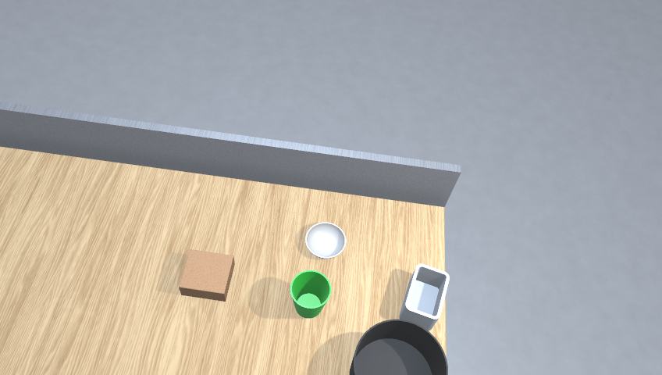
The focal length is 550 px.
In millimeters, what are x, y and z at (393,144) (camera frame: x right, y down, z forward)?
(259, -181, 2312)

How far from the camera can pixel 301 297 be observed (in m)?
1.134

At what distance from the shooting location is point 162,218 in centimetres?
121.4

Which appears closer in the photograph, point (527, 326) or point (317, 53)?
point (527, 326)

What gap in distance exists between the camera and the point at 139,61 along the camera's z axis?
8.051 ft

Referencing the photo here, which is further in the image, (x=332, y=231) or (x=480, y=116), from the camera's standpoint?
(x=480, y=116)

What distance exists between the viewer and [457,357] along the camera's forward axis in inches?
71.88

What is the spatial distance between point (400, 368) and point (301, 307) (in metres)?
0.226

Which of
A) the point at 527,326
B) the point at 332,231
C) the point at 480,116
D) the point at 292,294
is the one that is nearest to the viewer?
the point at 292,294

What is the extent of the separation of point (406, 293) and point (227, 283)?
366 mm

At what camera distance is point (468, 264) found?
2024 millimetres

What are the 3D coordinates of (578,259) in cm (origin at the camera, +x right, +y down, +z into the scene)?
(92.9, 27.1, 207.4)

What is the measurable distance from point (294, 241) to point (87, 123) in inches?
20.72

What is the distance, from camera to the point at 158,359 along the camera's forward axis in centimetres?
104.4

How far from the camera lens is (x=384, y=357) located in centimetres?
107.9

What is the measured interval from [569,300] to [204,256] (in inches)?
55.96

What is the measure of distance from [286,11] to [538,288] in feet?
5.670

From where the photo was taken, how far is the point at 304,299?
1132mm

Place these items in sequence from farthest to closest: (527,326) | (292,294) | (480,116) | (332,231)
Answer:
(480,116), (527,326), (332,231), (292,294)

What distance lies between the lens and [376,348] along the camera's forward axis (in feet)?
3.570

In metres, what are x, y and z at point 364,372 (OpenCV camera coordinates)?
(0.064, 0.354, 1.060)

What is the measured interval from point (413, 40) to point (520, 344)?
151.0 cm
